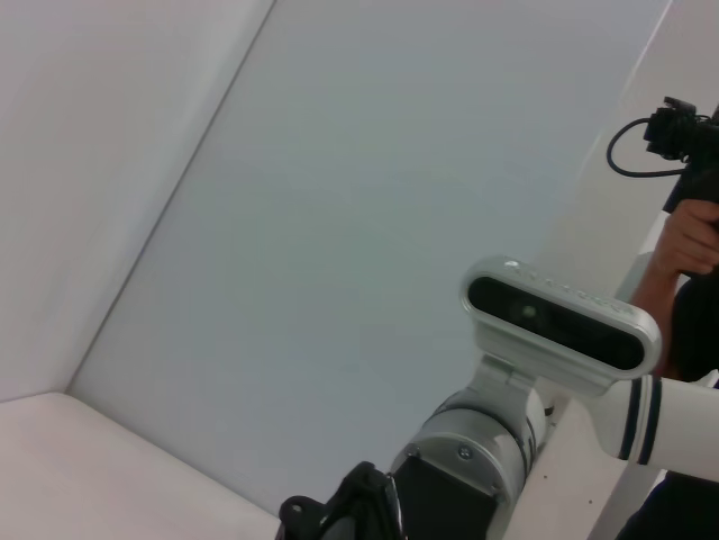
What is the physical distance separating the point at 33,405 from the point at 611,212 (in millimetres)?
1212

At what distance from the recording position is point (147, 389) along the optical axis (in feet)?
2.495

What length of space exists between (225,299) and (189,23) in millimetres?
285

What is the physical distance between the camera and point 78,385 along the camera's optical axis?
77.1cm

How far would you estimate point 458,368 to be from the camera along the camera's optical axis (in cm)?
71.9

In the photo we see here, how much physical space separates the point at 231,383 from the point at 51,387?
0.195 meters

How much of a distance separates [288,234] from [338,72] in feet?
0.593

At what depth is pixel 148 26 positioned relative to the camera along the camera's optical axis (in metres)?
0.576

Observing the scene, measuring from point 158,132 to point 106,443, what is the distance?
1.046 ft

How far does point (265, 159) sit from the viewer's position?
743mm

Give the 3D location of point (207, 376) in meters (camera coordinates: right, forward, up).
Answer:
(-0.159, 0.753, -0.114)

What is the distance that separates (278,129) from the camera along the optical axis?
741 millimetres

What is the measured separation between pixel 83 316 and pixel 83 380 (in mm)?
82

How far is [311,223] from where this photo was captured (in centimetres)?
73.8

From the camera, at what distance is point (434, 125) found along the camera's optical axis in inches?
28.37

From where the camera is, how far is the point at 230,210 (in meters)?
0.748

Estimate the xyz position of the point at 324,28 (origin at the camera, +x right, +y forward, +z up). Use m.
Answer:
(-0.030, 0.732, 0.260)

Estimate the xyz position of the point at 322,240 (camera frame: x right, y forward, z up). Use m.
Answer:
(-0.031, 0.736, 0.035)
